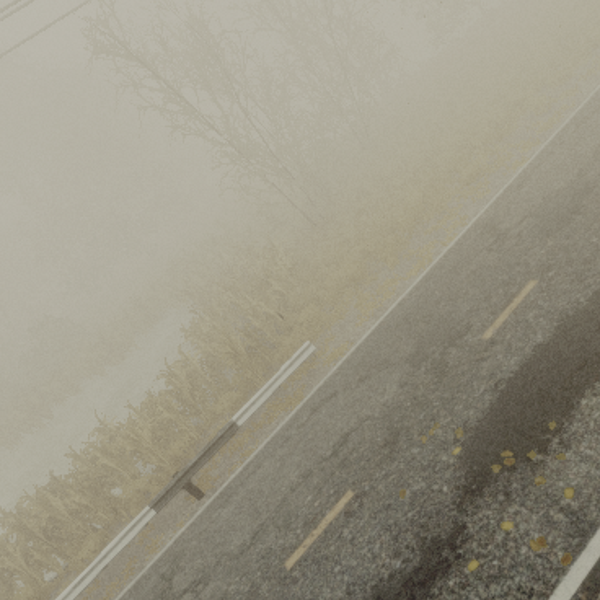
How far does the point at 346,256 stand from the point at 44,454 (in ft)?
58.3

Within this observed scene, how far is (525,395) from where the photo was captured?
744 centimetres

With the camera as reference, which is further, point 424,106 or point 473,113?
point 424,106

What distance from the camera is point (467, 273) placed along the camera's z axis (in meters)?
11.3

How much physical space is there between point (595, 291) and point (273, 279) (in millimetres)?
10358

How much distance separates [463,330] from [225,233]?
23.1 metres

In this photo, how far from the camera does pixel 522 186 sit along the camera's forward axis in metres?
12.8

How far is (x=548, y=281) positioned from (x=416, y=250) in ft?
18.0

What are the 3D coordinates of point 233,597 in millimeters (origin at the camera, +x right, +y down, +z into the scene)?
(-1048, 4809, 8151)

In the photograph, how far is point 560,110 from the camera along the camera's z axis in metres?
15.5

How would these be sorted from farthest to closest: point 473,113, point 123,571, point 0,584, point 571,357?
1. point 473,113
2. point 0,584
3. point 123,571
4. point 571,357

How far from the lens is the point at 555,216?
35.1 feet

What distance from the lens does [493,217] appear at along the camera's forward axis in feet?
41.3

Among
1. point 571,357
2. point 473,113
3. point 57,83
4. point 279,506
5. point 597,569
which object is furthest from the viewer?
point 57,83

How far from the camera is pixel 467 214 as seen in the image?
1417 centimetres

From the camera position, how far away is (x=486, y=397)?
7.93 meters

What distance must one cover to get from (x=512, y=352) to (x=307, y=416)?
466 centimetres

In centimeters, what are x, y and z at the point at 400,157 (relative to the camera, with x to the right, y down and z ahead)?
(440, -607, 2279)

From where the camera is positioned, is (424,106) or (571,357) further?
(424,106)

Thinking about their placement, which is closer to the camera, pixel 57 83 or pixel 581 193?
pixel 581 193

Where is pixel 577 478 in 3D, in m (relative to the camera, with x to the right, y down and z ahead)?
(3.39, 2.18, 5.96)

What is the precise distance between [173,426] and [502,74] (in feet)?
60.3
